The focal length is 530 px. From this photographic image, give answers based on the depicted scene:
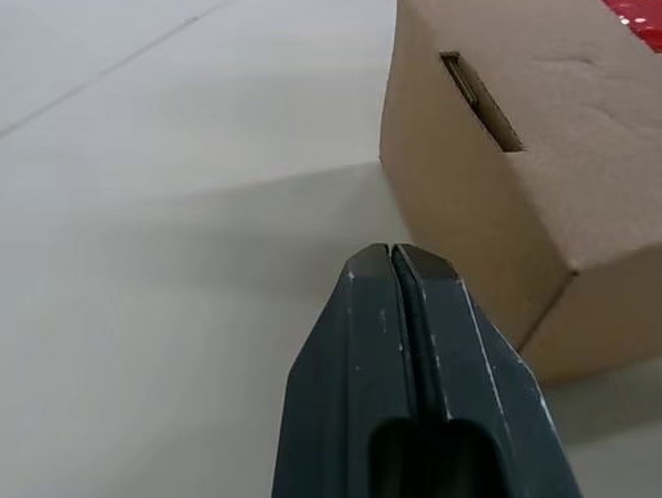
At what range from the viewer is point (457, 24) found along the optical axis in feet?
0.39

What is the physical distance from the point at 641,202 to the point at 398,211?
2.90 inches

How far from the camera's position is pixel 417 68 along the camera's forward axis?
12.5cm

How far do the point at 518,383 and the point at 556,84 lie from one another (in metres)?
0.07

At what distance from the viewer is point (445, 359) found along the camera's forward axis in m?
0.06

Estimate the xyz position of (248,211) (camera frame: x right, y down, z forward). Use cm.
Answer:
(-2.3, -1.1, 15.1)

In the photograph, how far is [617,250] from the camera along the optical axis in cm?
8.0

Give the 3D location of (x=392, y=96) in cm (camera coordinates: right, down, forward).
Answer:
(1.7, -4.3, 14.7)

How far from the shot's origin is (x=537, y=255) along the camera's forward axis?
0.09 meters

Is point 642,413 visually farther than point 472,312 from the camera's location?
Yes

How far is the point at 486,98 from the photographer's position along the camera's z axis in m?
0.10

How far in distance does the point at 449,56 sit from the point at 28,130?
14.1 centimetres

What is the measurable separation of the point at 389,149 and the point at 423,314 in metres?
0.10

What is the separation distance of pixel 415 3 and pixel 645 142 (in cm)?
6.0

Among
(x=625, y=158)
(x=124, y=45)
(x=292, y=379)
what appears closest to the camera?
(x=292, y=379)

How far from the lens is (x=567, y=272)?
0.261ft

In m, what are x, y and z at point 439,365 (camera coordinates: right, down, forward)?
(0.013, 0.013, 0.060)

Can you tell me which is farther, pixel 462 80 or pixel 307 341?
pixel 462 80

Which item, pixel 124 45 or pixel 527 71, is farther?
pixel 124 45

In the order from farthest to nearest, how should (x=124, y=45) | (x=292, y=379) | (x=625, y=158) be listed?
1. (x=124, y=45)
2. (x=625, y=158)
3. (x=292, y=379)

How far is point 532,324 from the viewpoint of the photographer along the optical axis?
0.305 feet

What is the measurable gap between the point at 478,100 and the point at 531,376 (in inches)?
2.59

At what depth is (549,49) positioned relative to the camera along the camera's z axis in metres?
0.12
